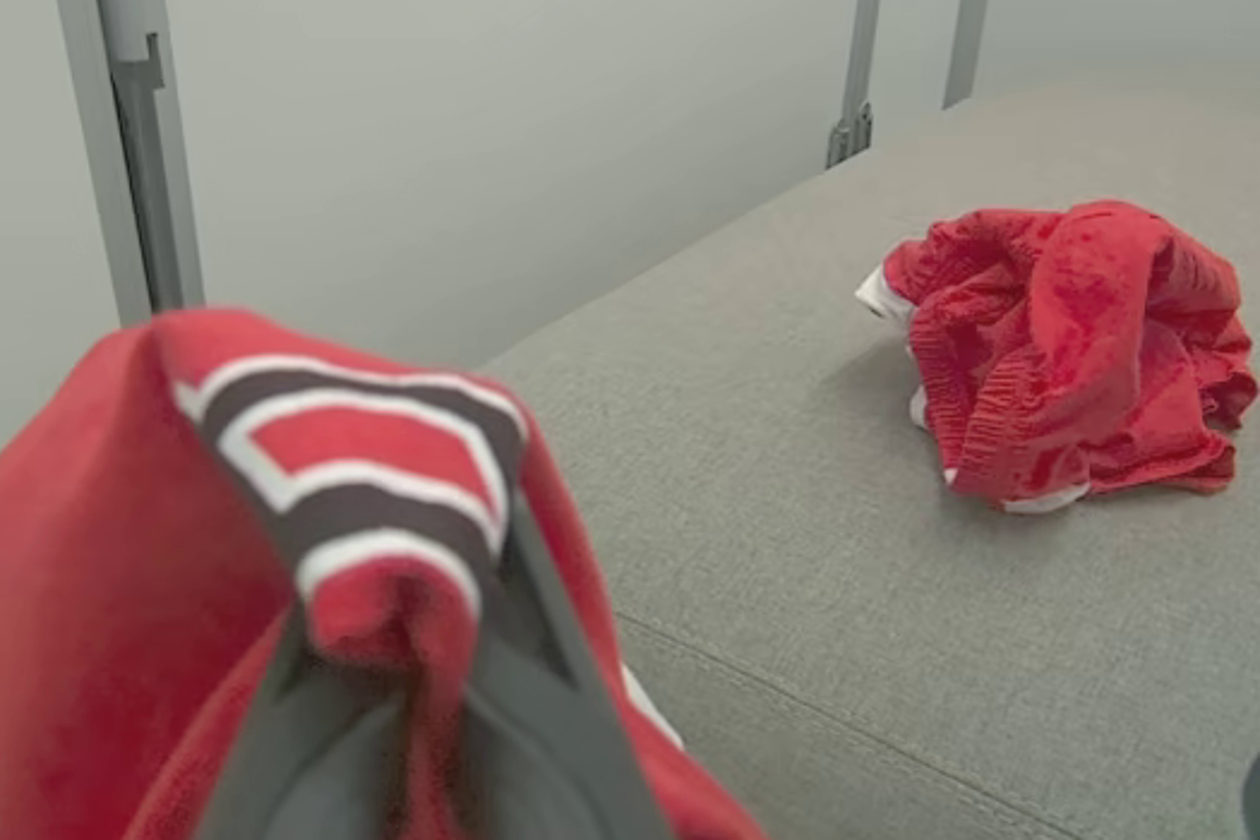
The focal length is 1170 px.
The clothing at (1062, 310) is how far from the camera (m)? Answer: Around 0.434 meters
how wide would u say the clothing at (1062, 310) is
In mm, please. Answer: Around 112 millimeters
